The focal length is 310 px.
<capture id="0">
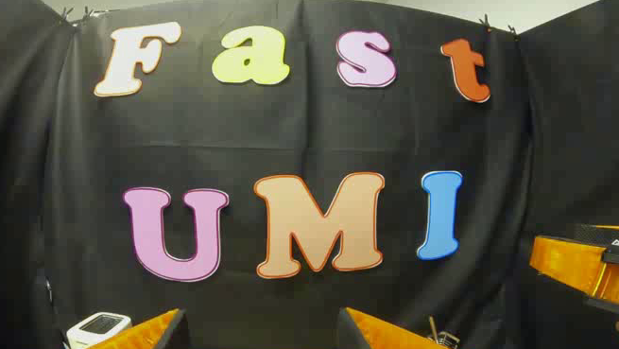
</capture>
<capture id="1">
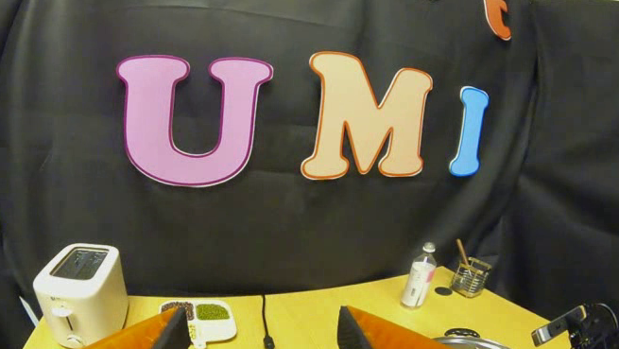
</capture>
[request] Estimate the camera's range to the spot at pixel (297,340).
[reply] About 51.1 centimetres.
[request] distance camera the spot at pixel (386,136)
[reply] About 67.7 centimetres.
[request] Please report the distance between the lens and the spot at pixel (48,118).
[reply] About 42.3 centimetres.
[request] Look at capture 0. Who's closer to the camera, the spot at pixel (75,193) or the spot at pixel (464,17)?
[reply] The spot at pixel (75,193).
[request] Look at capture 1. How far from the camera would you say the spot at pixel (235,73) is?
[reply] About 53.1 centimetres.
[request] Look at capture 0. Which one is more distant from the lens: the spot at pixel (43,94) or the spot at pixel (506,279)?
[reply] The spot at pixel (506,279).
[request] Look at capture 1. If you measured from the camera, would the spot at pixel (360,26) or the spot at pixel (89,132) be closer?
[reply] The spot at pixel (89,132).
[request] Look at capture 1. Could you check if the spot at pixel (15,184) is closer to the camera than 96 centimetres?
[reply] Yes.
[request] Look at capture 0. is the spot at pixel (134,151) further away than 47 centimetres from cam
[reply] Yes.
